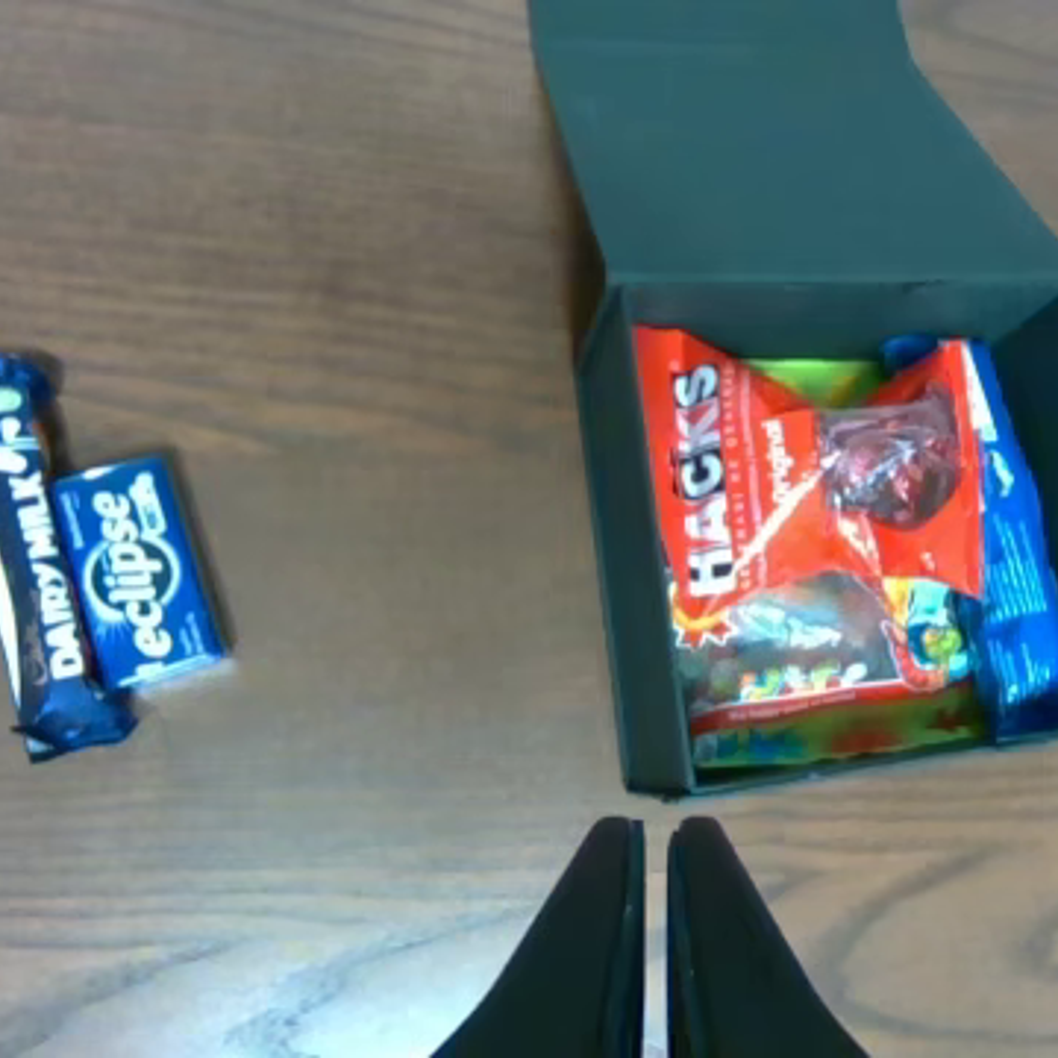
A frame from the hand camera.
<question>Estimate the physical length of the blue packet at (157, 642) from the picture. (Unit: millimetres) No need to be exact. Number only.</question>
<answer>79</answer>
